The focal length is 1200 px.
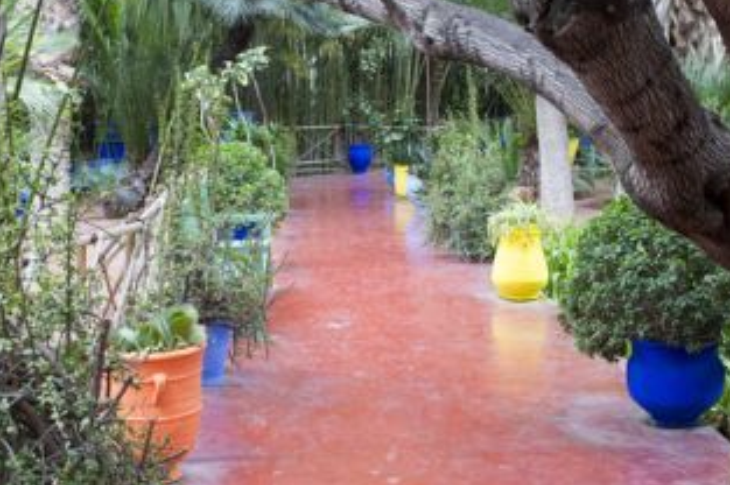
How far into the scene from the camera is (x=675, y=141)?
2.59 metres

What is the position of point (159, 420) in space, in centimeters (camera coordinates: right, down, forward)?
(-75, 65, 446)

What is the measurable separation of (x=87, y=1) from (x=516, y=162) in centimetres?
530

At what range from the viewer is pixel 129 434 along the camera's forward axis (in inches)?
137

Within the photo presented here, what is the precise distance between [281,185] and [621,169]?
7.86 metres

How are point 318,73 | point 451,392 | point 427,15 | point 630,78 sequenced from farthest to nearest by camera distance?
point 318,73
point 451,392
point 427,15
point 630,78

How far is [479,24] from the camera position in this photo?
351cm

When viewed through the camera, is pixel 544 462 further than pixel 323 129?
No

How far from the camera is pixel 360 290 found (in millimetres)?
8985

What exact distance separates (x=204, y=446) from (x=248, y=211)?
403 centimetres

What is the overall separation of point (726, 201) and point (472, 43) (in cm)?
99

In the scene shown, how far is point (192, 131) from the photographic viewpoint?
228 inches

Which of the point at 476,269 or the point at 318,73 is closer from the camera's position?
the point at 476,269

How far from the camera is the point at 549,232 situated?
9056 mm

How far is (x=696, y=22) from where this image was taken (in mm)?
9363

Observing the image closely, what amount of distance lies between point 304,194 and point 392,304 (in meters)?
8.09

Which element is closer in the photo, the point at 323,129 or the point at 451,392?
the point at 451,392

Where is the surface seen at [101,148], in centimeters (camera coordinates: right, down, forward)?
(-351, -126, 1600)

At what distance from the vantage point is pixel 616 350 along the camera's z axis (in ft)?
17.3

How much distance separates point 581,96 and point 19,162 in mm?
1518

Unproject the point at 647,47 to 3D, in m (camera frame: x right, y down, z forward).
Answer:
(0.55, -0.38, 2.35)

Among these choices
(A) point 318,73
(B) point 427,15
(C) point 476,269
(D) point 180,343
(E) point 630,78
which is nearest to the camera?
(E) point 630,78

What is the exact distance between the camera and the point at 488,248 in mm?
10024
